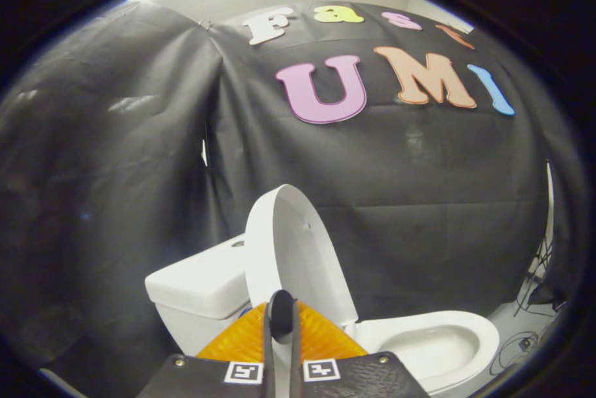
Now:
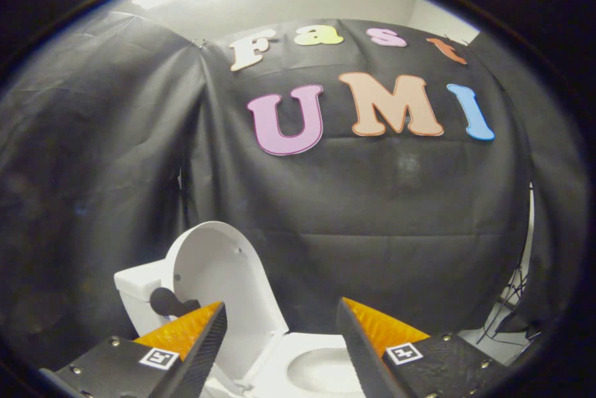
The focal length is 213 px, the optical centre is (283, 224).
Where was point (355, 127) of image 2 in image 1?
[401, 95]
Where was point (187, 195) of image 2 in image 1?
[215, 171]
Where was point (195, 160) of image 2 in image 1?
[221, 132]
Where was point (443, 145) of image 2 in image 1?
[477, 117]
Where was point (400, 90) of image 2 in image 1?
[432, 65]
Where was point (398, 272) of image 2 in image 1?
[454, 242]
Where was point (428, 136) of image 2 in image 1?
[464, 108]
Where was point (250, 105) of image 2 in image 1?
[279, 75]
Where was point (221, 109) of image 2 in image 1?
[243, 82]
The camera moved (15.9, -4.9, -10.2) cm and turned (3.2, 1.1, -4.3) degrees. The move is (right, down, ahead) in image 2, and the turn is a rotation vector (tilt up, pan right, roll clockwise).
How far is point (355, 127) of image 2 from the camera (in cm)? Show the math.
In image 1: (401, 95)
Lens distortion: too large to triangulate
Depth by eye ≈ 65.6 cm
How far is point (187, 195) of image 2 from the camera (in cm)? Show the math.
In image 1: (215, 171)
Lens distortion: too large to triangulate
Depth by eye ≈ 78.8 cm
